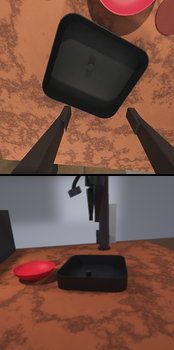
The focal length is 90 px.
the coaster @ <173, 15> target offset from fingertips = right by 9 inches; up by 7 inches; forward by 10 inches
